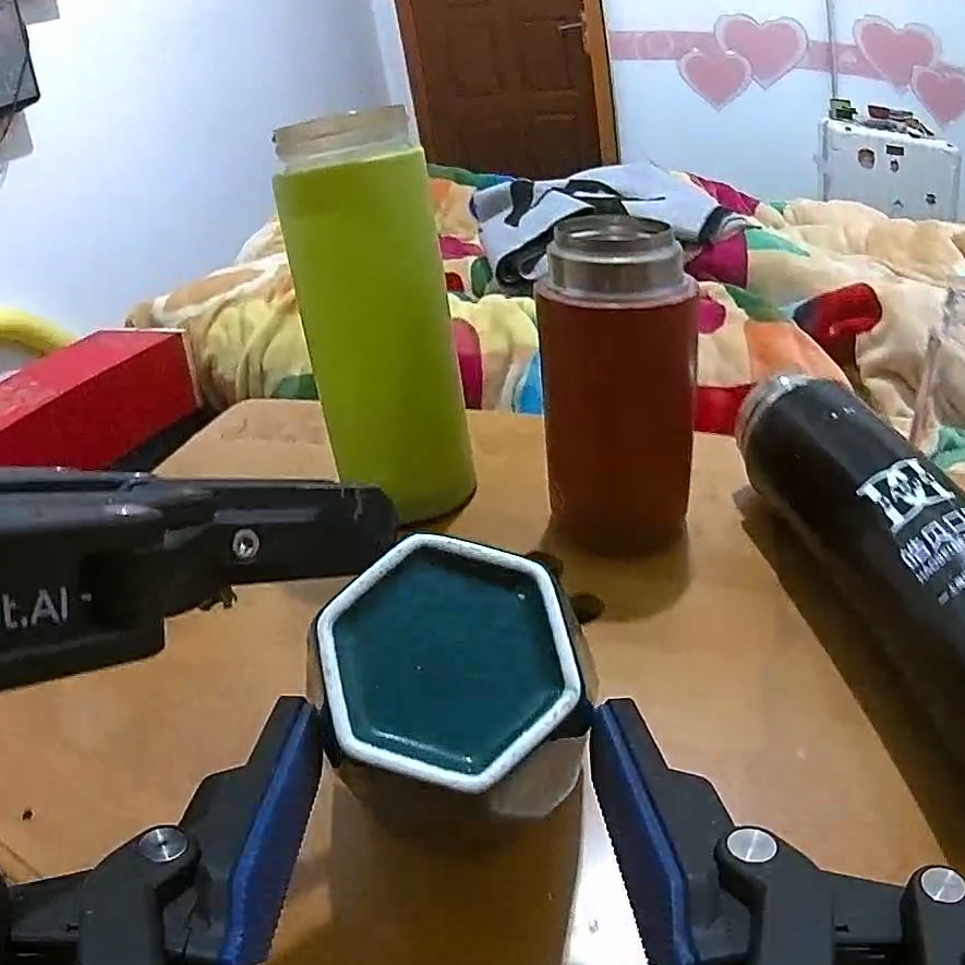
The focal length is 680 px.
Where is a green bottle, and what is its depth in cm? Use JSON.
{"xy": [351, 188], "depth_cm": 21.8}
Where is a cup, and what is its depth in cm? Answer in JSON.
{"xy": [617, 301], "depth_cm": 20.8}
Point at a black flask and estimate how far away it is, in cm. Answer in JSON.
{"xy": [927, 587], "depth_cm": 16.6}
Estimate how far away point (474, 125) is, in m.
2.421
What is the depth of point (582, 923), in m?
0.158
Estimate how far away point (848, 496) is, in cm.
20.4
